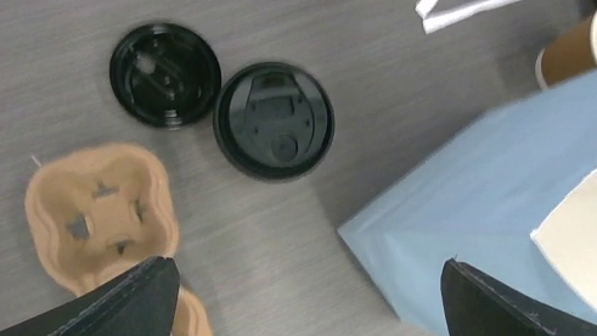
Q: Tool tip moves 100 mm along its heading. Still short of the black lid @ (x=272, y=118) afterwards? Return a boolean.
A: True
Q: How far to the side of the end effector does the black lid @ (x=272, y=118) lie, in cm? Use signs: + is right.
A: -2.8
